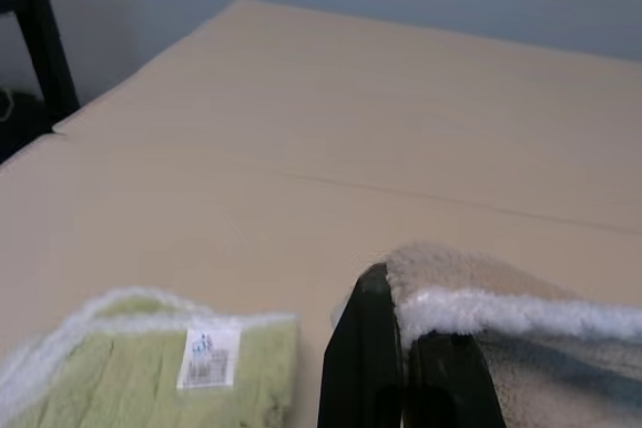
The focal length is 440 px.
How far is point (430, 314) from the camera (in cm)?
9.4
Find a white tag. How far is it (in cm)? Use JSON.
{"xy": [212, 348], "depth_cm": 19.4}
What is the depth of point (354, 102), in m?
0.511
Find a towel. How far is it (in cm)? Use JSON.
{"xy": [97, 420], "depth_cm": 16.9}
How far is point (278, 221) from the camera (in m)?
0.330
